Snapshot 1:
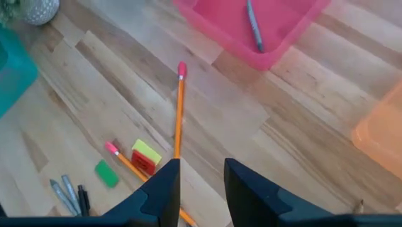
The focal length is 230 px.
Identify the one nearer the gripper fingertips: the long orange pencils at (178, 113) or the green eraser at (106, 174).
the long orange pencils
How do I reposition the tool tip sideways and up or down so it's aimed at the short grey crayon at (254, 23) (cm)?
right by 9.3 cm, up by 8.3 cm
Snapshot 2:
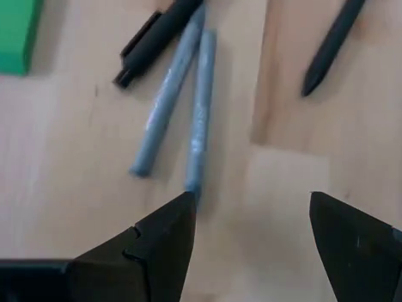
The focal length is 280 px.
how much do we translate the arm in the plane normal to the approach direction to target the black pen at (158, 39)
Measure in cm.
left by 4.4 cm, up by 6.3 cm
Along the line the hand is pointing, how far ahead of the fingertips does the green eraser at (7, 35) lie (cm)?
2.9 cm
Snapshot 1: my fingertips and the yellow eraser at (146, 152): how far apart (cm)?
25.7 cm
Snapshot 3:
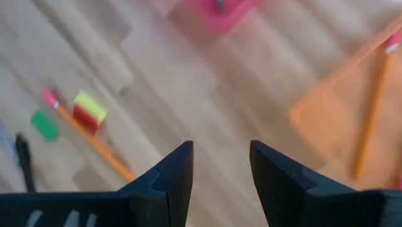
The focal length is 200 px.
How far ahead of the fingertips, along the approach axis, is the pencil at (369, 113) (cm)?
14.4 cm
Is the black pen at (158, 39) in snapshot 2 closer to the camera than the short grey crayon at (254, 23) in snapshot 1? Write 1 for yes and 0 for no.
1
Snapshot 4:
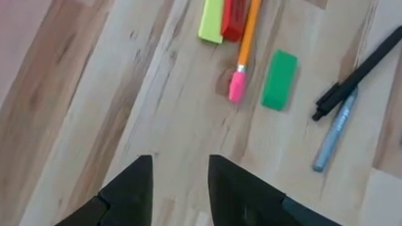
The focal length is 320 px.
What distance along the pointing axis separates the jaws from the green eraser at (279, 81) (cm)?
16.8 cm
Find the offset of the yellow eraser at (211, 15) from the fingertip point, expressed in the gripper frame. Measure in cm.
right by 3.5 cm, up by 4.5 cm, forward by 18.3 cm
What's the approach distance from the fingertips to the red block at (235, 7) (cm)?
17.8 cm
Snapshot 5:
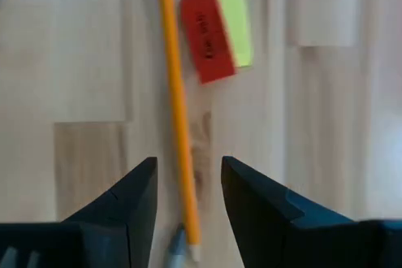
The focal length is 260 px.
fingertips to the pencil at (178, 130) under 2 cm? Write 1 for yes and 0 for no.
0
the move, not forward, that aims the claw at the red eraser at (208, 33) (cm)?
right by 1.1 cm, up by 5.1 cm
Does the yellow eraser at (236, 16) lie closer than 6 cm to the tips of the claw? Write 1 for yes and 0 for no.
0
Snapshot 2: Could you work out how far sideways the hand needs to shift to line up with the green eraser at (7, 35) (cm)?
left by 10.4 cm
